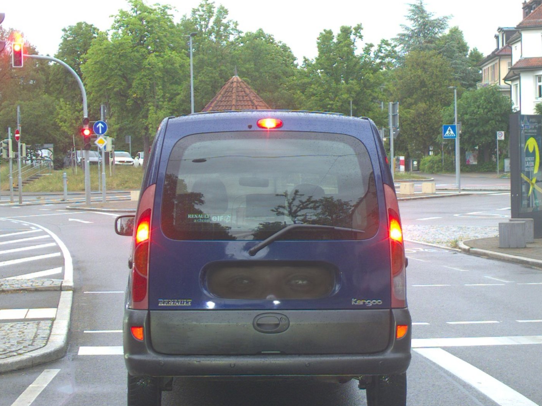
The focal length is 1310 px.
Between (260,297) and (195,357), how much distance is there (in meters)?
0.47

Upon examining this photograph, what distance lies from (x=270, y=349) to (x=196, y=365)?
404 millimetres

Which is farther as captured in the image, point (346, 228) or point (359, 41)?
point (359, 41)

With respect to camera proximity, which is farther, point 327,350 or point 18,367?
point 18,367

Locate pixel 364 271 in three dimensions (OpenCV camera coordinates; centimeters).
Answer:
(51, 37, 708)

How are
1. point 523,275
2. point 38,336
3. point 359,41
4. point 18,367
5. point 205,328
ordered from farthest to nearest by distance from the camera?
point 359,41 → point 523,275 → point 38,336 → point 18,367 → point 205,328

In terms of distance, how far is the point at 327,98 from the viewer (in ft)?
262

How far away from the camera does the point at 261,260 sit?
711cm

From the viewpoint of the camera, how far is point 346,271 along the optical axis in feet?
23.2

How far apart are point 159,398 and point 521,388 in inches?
124

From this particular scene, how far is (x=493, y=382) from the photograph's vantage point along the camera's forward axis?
30.5 ft

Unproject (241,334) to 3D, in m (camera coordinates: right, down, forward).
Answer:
(-0.16, 0.70, 7.01)

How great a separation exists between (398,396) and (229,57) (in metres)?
72.7

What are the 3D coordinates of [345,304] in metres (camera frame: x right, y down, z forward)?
(0.40, 0.54, 7.04)

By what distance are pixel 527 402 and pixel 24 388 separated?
135 inches

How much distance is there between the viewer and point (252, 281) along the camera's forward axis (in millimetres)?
7023

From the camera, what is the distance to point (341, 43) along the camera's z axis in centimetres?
7729

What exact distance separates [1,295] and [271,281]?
31.1 feet

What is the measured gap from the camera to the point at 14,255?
25097 mm

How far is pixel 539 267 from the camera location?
2020 centimetres

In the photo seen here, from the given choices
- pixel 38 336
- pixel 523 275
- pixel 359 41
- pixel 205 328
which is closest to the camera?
pixel 205 328

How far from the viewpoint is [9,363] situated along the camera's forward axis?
9.90 m

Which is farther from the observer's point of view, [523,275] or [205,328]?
[523,275]
